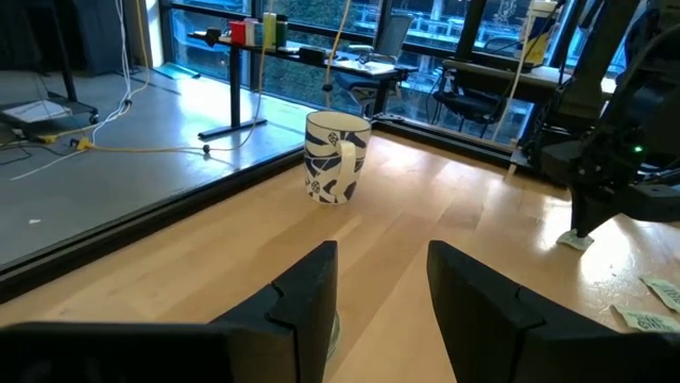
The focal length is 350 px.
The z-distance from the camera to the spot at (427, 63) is 3.31 metres.
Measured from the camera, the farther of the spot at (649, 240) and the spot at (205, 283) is the spot at (649, 240).
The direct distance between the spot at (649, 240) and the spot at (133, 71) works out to 5.34 metres.
